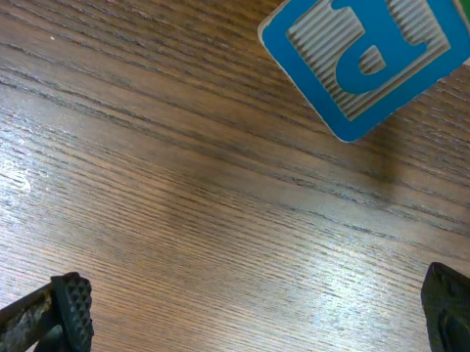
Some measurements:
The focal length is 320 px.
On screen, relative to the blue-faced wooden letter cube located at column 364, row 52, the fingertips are lower.
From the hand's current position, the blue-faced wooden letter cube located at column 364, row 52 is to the right.
